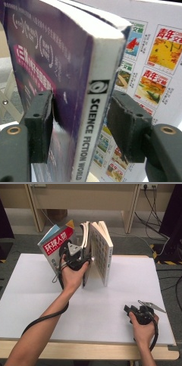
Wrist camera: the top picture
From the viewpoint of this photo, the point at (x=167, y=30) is 13.4 centimetres away.
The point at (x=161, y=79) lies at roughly 15.1 centimetres from the camera.
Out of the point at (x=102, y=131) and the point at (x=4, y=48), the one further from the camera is the point at (x=4, y=48).
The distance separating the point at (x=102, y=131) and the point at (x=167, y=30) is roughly 14.2 centimetres.
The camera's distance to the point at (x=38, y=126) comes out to 6.9 centimetres.
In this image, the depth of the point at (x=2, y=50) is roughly 129.9 centimetres.
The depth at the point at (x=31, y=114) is 7.2 centimetres.
